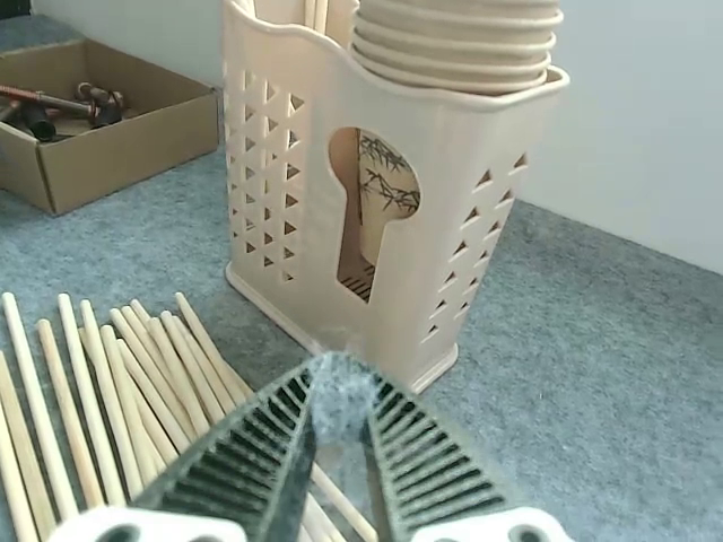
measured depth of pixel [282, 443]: 9.6 cm
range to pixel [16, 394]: 22.4 cm
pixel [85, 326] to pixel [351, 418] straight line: 20.3 cm
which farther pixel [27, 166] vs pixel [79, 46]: Pixel [79, 46]
